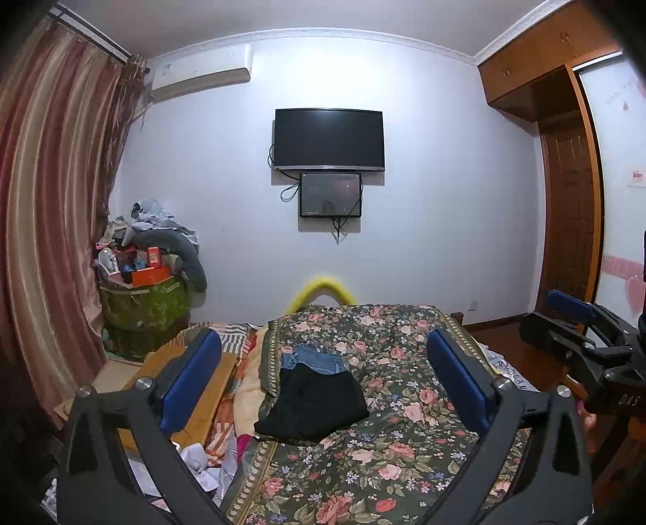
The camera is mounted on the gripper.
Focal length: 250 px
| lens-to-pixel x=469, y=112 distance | 1.53 metres |
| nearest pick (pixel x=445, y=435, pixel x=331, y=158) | pixel x=445, y=435 |
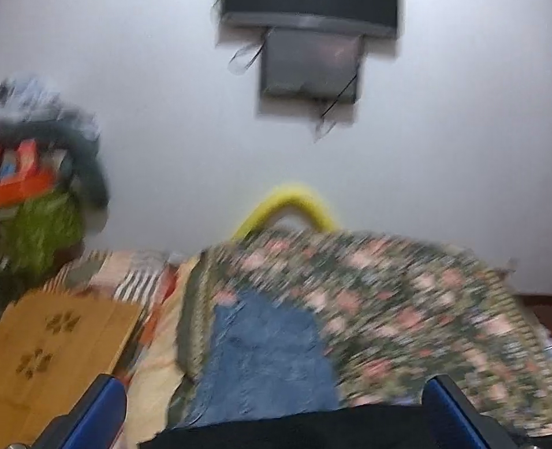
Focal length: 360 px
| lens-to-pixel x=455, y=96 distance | 1.42 metres |
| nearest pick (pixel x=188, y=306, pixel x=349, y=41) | pixel x=188, y=306 |
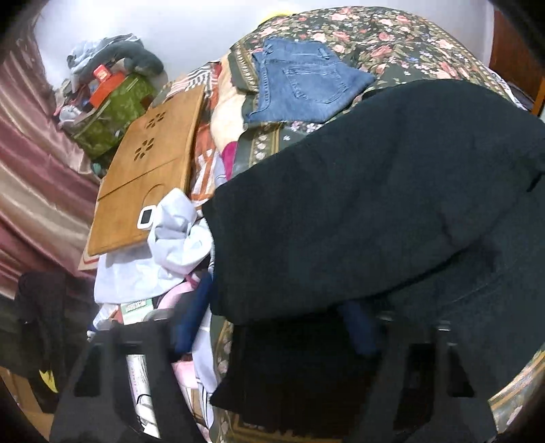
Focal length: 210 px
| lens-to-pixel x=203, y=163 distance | 0.41 metres |
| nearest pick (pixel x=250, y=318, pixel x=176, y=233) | pixel x=250, y=318 |
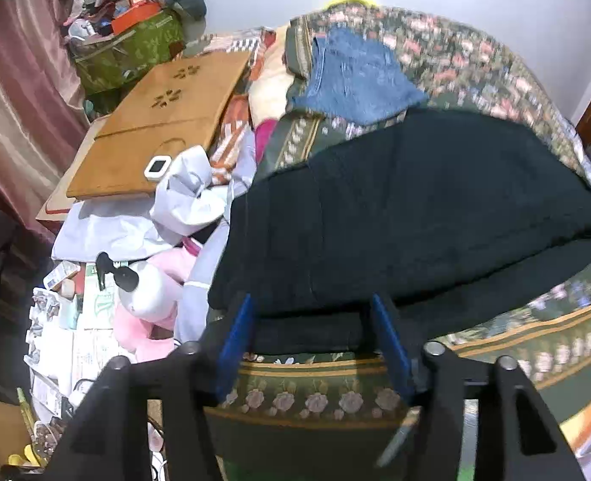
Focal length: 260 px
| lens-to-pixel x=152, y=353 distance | 0.29 metres |
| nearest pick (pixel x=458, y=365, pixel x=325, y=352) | pixel x=458, y=365 |
